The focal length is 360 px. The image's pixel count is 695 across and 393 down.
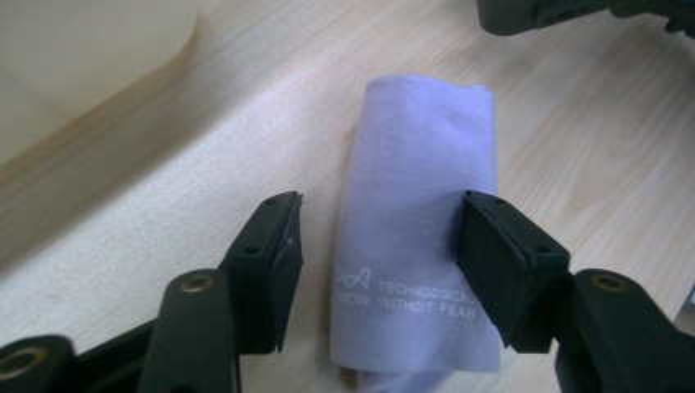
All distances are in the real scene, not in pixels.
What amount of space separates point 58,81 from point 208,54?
1.88 inches

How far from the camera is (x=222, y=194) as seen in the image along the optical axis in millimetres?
116

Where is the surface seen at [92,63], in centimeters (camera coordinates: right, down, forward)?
(-6.4, -3.3, 8.8)

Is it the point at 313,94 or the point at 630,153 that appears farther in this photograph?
the point at 630,153

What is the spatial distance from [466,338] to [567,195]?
0.098m

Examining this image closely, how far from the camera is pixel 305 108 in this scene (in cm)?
12.8

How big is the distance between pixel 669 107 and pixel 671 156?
27mm

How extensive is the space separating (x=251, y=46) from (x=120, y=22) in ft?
0.158

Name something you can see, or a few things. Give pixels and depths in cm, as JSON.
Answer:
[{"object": "folded cloth", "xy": [418, 221], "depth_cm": 9.4}]

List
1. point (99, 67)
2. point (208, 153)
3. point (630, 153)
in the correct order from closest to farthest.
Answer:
1. point (99, 67)
2. point (208, 153)
3. point (630, 153)

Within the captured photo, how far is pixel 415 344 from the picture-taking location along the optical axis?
0.092m

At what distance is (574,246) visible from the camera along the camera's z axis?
0.152 m

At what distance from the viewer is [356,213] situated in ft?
0.315

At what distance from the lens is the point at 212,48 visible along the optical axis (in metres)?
0.122

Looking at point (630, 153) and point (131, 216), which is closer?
point (131, 216)

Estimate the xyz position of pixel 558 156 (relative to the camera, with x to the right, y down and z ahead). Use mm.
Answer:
(93, -18, 157)

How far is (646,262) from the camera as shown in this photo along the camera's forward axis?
0.162 m

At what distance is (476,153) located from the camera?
9.8 cm
